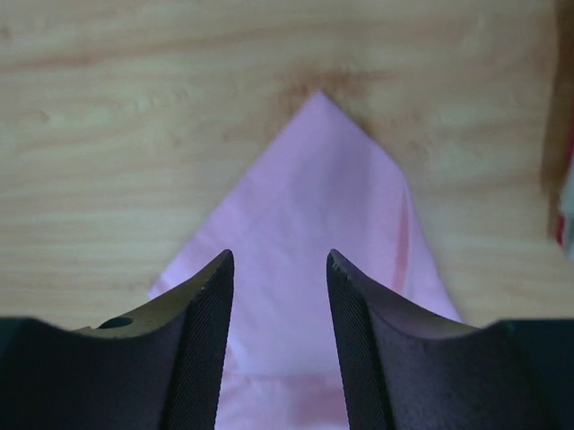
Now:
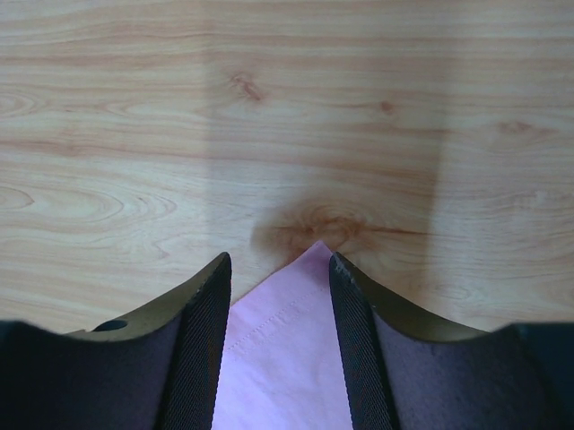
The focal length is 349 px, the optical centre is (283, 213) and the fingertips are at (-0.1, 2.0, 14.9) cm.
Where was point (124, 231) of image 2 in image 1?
[140, 128]
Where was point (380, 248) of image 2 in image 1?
[367, 93]
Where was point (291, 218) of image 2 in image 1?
[288, 79]
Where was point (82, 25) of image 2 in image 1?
out of view
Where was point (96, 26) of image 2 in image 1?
out of view
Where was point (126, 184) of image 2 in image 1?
[139, 81]
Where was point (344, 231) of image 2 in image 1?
[335, 81]
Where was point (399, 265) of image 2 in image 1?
[384, 109]
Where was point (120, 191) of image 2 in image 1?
[134, 89]
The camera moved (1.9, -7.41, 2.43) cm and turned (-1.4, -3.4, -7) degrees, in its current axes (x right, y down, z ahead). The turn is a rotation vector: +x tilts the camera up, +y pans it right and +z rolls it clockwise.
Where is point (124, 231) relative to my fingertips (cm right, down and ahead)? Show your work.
Same point in image 1: (140, 128)
Lens distortion: small
Corrected for the turn = (140, 128) rotated by (1.4, 3.4, 7) degrees = (174, 105)
Parallax in y = 105 − 231 = -126 px
Pixels from centre = 105 − 213 = -108 px
Depth = (focal length × move down − pixels from centre × move ahead) / parallax = (349 × (-7.41) − (-108) × 2.43) / (-126) = (-2586.09 − (-262.44)) / (-126) = -2323.65 / (-126) = 18.4 cm
Right of the camera = (x − centre x) × depth / focal length = (124 − 283) × 18.4 / 349 = -8.4 cm
Down from the camera = (y − centre y) × depth / focal length = (231 − 213) × 18.4 / 349 = 0.9 cm
From the fingertips = (right, down, depth) − fingertips = (-8.4, 0.9, 18.4) − (-0.1, 2.0, 14.9) = (-8.3, -1.1, 3.5) cm
If I closed now, would that point be between the fingertips? no
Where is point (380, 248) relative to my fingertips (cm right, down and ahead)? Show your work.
Same point in image 1: (367, 93)
Lens distortion: small
Corrected for the turn = (367, 93) rotated by (1.4, 3.4, 7) degrees = (405, 94)
Parallax in y = 94 − 248 = -154 px
Pixels from centre = 94 − 213 = -119 px
Depth = (focal length × move down − pixels from centre × move ahead) / parallax = (349 × (-7.41) − (-119) × 2.43) / (-154) = (-2586.09 − (-289.17)) / (-154) = -2296.92 / (-154) = 14.9 cm
Right of the camera = (x − centre x) × depth / focal length = (380 − 283) × 14.9 / 349 = 4.1 cm
Down from the camera = (y − centre y) × depth / focal length = (248 − 213) × 14.9 / 349 = 1.5 cm
From the fingertips = (right, down, depth) − fingertips = (4.1, 1.5, 14.9) − (-0.1, 2.0, 14.9) = (4.2, -0.5, 0.0) cm
If I closed now, would that point be between the fingertips? maybe
